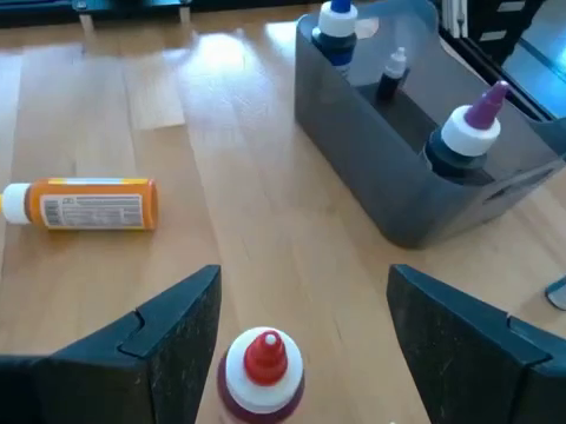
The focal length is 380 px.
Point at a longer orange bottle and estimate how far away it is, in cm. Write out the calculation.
Position in the image: (58, 204)
Edge pixels: (64, 178), (64, 229)
Size in pixels = 229 − 178 = 51 px
Actual size ≈ 3.4 cm
Distance = focal length × actual size / size in pixels = 380 × 3.4 / 51 = 25.3 cm
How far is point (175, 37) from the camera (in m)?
0.42
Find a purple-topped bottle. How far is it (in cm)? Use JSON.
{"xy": [459, 145], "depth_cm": 22.4}
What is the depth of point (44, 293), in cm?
24.1
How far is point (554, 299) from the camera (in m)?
0.26
